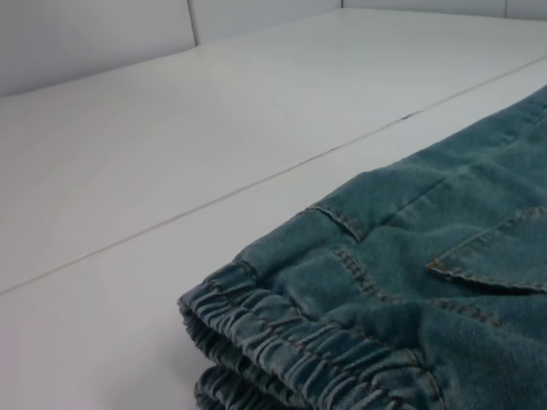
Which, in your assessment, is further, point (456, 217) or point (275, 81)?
point (275, 81)

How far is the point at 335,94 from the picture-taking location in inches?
26.37

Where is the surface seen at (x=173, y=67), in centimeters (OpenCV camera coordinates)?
(-16.1, -24.0, 89.5)

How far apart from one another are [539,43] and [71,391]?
78.9cm

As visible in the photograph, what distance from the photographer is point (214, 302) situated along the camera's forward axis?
10.23 inches

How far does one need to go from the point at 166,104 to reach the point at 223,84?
0.341 feet

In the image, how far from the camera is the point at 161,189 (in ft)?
1.556

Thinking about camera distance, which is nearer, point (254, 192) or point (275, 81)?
point (254, 192)

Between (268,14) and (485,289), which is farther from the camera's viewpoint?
(268,14)

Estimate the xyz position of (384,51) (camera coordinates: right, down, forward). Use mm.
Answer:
(185, -249, 833)

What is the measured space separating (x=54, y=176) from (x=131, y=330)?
278 millimetres

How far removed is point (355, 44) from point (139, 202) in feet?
1.907

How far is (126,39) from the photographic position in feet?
3.027

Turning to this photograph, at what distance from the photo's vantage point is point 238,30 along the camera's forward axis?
3.502 ft

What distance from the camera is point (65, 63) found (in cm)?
87.2

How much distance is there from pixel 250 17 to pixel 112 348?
0.913 metres

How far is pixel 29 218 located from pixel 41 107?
37.2cm

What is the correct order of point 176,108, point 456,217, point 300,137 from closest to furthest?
point 456,217 → point 300,137 → point 176,108

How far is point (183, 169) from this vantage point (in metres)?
0.508

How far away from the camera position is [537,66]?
0.681m

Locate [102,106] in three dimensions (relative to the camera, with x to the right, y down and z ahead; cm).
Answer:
(-23.0, -14.2, 73.4)

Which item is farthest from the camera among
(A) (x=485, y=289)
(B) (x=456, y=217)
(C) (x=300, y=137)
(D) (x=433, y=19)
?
(D) (x=433, y=19)

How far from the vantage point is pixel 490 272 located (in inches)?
11.47
